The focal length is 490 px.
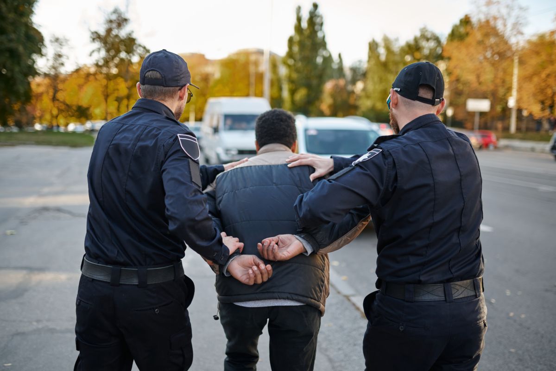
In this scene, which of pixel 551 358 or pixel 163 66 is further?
pixel 551 358

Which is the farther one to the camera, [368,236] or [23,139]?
[23,139]

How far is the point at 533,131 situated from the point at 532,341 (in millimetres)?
61020

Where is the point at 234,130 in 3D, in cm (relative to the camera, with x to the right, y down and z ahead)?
(-157, -198, 1748)

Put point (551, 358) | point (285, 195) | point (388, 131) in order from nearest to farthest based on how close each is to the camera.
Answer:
point (285, 195), point (551, 358), point (388, 131)

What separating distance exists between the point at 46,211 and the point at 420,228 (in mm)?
9326

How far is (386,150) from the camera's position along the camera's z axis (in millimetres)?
2262

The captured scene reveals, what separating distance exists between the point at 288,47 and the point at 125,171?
61.3 m

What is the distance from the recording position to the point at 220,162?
54.6 feet

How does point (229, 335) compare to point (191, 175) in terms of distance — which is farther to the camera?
point (229, 335)

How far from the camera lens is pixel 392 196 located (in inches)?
90.1

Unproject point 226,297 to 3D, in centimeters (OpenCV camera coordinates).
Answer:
(-29, 62, 271)

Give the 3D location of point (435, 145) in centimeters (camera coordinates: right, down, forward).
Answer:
(75, -19, 230)

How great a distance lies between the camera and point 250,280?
259 centimetres

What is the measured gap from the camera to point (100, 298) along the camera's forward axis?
2408mm

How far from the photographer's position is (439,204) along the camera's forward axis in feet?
7.41

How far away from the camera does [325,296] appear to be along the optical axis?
2.79m

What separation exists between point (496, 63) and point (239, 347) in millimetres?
49852

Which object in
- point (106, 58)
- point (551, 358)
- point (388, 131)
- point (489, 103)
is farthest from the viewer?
point (489, 103)

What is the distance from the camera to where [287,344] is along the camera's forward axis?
2.66 metres

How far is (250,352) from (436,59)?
63.0 metres

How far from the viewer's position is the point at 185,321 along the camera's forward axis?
8.46ft

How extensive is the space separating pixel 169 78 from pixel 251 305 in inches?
50.5
